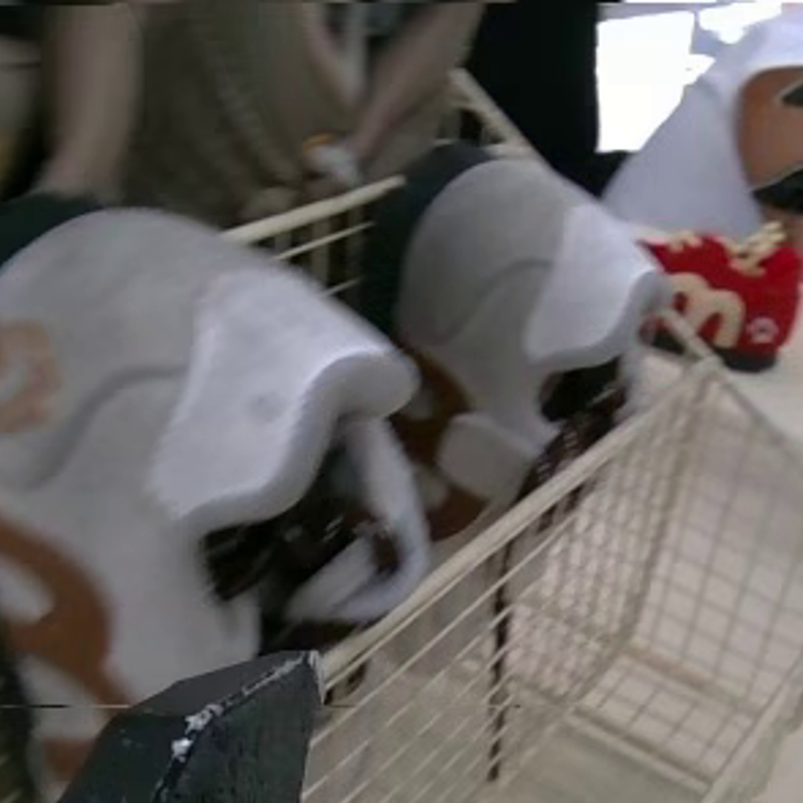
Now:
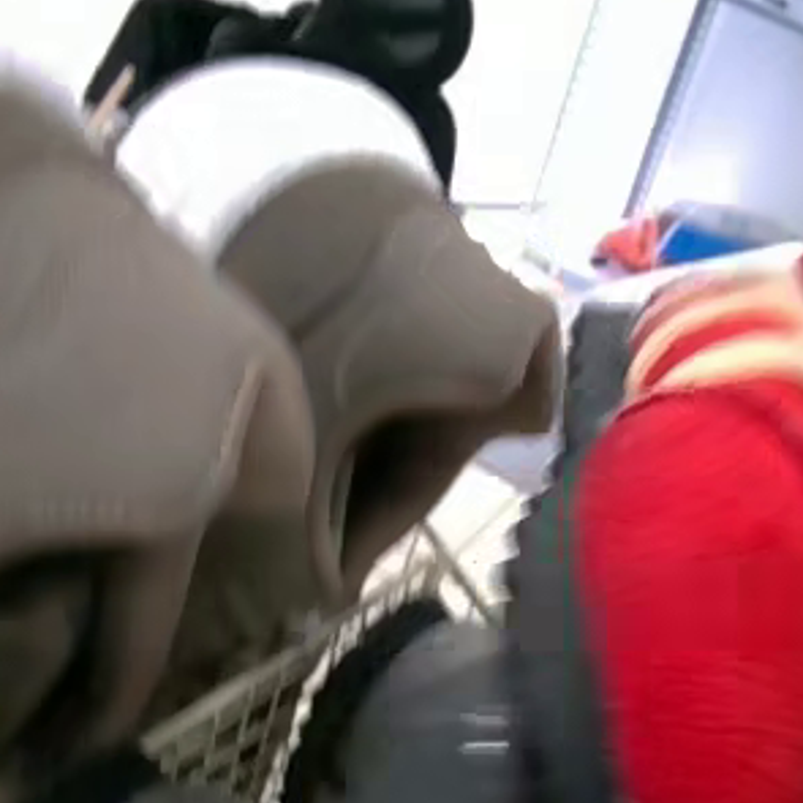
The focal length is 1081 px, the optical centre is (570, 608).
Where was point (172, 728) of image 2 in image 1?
hidden
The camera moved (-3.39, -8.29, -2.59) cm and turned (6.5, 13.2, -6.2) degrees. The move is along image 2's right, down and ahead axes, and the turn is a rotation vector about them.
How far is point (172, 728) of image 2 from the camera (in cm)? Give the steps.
Match in image 1: hidden, so can't triangulate
Estimated depth ~ 23.1 cm
